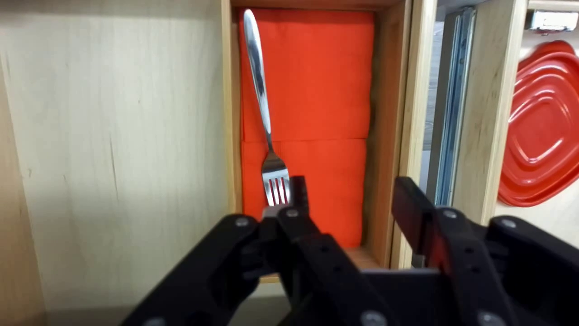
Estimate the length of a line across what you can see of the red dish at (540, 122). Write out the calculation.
True size ≈ 18.4 cm
Edge pixels: (535, 205), (560, 41)
Apparent size = √((560 − 535)² + (205 − 41)²) = 166 px
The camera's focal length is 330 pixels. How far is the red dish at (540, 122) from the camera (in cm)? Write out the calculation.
Distance from the camera = focal length × true size ÷ apparent size = 330 × 18.4 ÷ 166 = 36.6 cm
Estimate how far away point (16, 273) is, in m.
0.314
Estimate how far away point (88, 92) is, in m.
0.313
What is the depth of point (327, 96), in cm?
32.6
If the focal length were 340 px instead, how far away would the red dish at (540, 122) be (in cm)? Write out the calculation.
Distance from the camera = focal length × true size ÷ apparent size = 340 × 18.4 ÷ 166 = 37.7 cm
